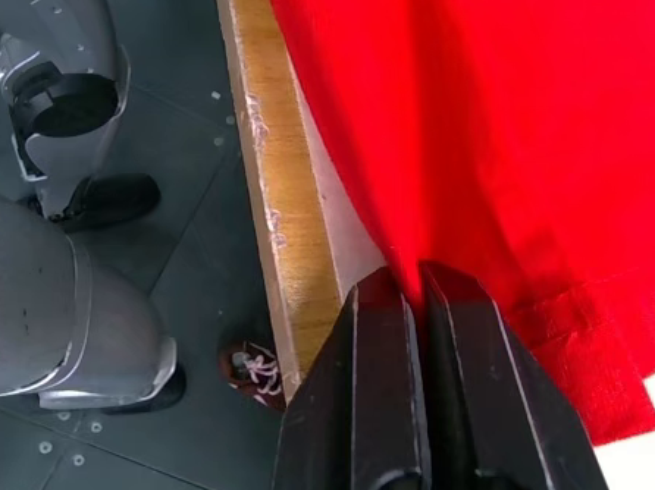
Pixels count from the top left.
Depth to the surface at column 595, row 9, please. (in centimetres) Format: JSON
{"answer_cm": 12.0}
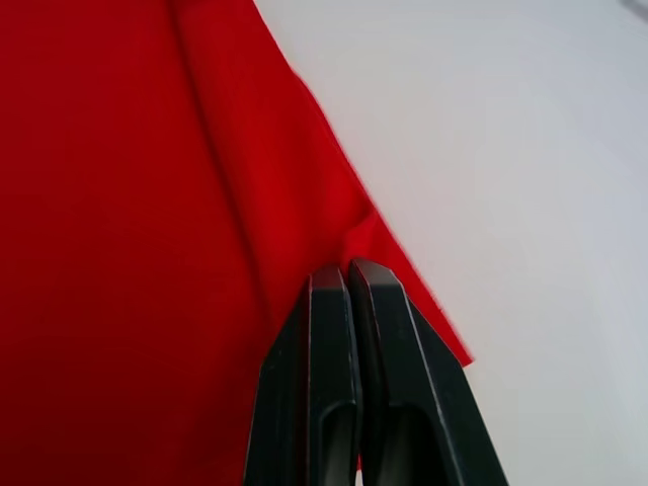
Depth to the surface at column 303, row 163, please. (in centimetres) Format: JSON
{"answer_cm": 12.2}
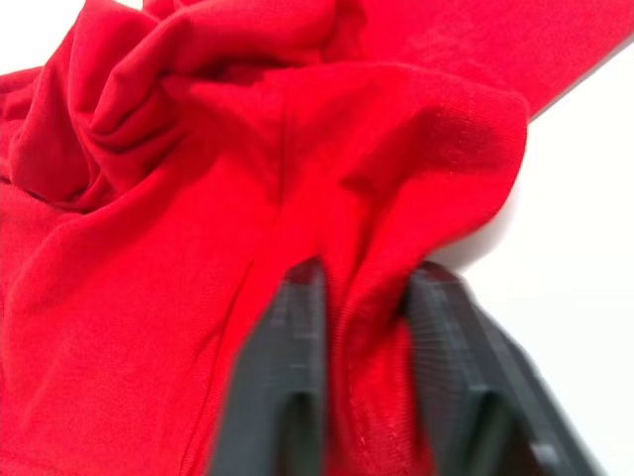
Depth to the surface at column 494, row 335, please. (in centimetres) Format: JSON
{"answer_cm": 6.7}
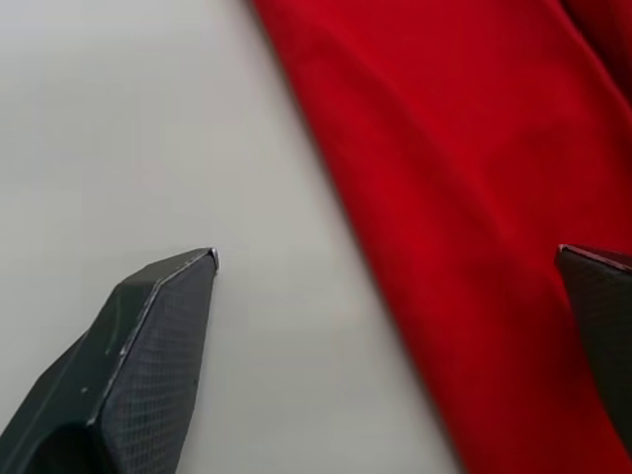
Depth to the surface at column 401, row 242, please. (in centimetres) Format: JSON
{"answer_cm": 9.9}
